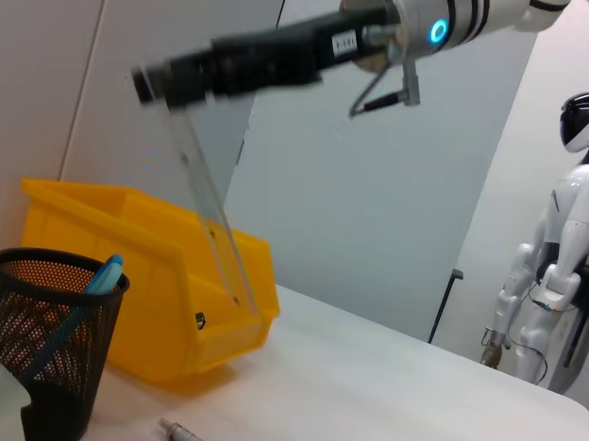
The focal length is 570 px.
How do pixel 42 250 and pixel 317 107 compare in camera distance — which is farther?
pixel 317 107

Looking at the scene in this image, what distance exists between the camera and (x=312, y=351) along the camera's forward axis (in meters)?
0.659

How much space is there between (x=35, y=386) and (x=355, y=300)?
2.238 feet

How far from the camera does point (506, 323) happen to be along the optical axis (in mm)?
2232

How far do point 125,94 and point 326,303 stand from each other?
0.434m

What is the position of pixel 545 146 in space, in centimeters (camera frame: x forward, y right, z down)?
(240.1, 102.8, -30.5)

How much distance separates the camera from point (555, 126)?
7.842 ft

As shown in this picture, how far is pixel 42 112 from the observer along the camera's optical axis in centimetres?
52.2

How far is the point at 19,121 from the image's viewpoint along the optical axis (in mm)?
500

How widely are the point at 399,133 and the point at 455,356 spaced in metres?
0.355

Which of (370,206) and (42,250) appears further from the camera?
(370,206)

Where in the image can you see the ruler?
(213, 230)

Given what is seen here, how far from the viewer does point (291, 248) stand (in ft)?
3.158

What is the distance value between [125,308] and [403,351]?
1.373 ft

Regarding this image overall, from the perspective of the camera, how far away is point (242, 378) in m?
0.533

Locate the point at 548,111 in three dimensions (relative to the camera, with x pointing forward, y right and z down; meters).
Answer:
(2.396, 1.041, -0.447)

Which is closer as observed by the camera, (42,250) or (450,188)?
(42,250)

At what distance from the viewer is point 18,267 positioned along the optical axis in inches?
14.72
